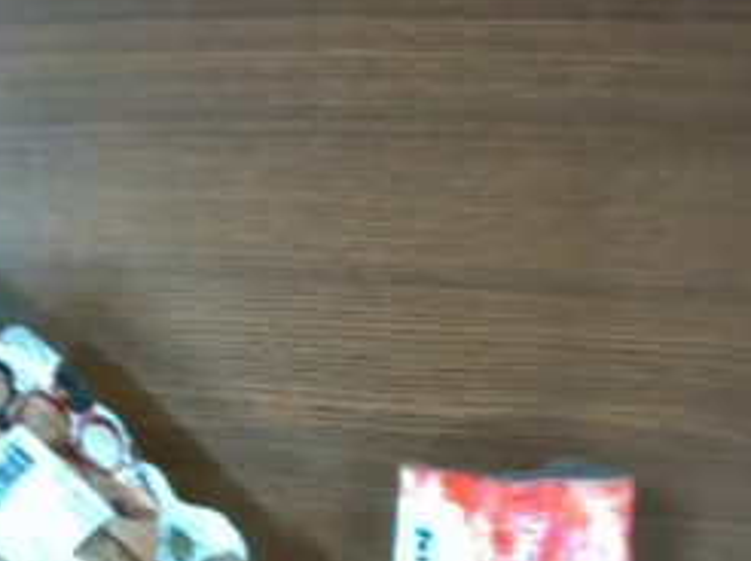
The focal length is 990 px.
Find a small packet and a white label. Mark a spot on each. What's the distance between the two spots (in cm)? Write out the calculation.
Small packet: at (514, 544), depth ≈ 30.1 cm
White label: at (38, 513), depth ≈ 32.8 cm
Gap in the image plane ≈ 15.2 cm
Depth gap = 32.8 - 30.1 = 2.7 cm
Total distance = sqrt(gap in the image plane^2 + depth gap^2) = sqrt(15.2^2 + 2.7^2) = 15.4 cm
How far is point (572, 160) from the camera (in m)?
0.35
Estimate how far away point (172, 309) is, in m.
0.36
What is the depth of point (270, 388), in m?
0.35
